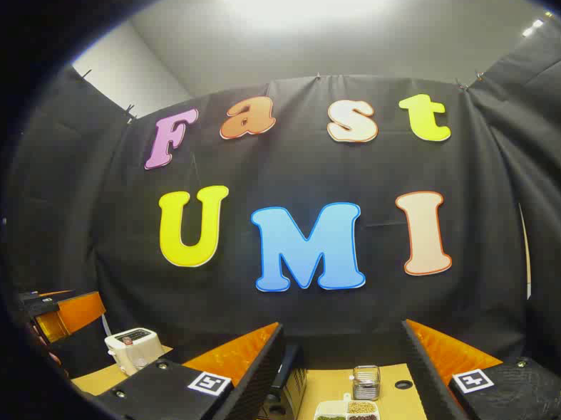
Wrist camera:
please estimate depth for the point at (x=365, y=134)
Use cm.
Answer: Maybe 85.4 cm.
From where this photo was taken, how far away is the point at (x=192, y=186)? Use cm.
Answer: It's about 95.0 cm away.
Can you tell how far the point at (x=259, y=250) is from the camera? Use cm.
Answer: About 82.1 cm from the camera.
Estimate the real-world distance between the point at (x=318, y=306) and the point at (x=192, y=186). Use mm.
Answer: roughly 753 mm
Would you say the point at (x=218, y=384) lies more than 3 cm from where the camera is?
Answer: yes
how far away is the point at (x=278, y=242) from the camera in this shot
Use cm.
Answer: That's 79.1 cm.
